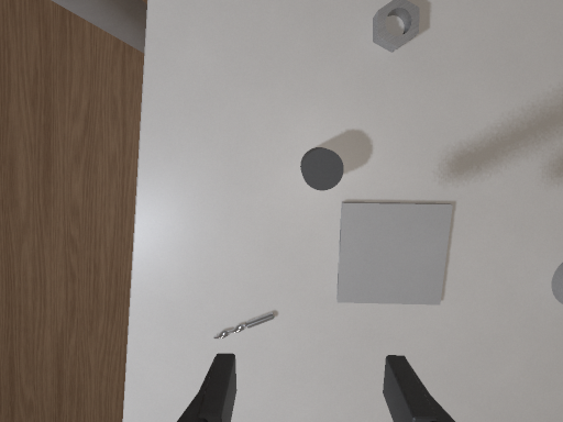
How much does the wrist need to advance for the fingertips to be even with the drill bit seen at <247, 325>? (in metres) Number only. 0.179
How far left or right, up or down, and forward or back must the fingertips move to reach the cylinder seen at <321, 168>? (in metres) 0.018 right, then 0.067 up, then 0.150 forward
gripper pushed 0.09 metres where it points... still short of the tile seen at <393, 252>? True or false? true
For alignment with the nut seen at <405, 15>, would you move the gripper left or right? right
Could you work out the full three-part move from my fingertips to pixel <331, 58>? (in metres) 0.028 right, then 0.156 up, then 0.190 forward
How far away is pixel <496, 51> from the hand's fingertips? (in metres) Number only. 0.298
